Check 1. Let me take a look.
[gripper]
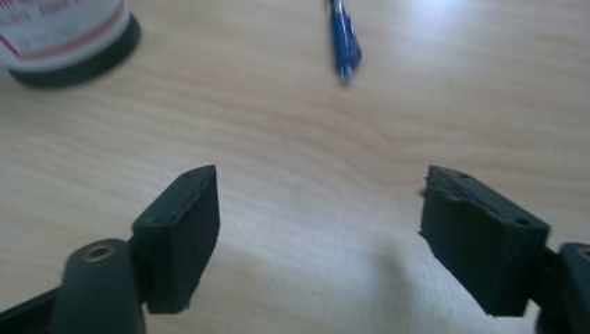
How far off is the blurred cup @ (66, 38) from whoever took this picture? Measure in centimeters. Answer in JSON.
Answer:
{"value_cm": 16.0}
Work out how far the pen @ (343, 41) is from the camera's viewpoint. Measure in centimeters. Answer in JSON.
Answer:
{"value_cm": 17.8}
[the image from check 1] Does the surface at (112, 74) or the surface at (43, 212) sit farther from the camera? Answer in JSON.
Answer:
{"value": "surface at (112, 74)"}
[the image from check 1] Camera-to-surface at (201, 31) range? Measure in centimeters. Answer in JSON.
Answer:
{"value_cm": 20.3}
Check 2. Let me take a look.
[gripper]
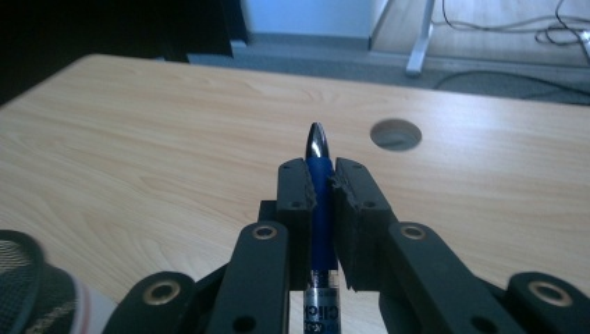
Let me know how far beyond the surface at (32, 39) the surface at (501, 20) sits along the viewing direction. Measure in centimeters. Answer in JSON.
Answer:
{"value_cm": 73.5}
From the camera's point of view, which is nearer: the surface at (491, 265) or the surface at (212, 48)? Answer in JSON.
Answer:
{"value": "surface at (491, 265)"}
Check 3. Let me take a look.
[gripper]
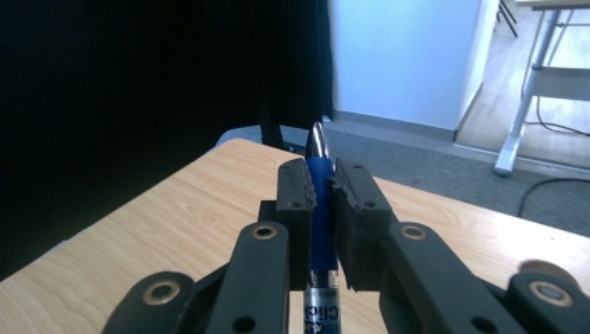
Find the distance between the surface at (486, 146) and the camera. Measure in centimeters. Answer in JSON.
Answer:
{"value_cm": 159.6}
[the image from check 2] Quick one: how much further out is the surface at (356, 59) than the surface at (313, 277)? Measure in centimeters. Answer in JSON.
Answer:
{"value_cm": 153.9}
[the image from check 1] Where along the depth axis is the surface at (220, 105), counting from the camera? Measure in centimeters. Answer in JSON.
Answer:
{"value_cm": 16.7}
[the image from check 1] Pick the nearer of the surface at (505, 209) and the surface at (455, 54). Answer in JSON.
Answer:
{"value": "surface at (505, 209)"}
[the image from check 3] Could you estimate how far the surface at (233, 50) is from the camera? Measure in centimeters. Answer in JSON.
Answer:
{"value_cm": 138.8}
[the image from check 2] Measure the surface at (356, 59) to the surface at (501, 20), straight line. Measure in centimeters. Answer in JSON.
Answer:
{"value_cm": 89.4}
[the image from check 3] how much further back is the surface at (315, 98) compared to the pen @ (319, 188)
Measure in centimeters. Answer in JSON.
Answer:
{"value_cm": 141.8}
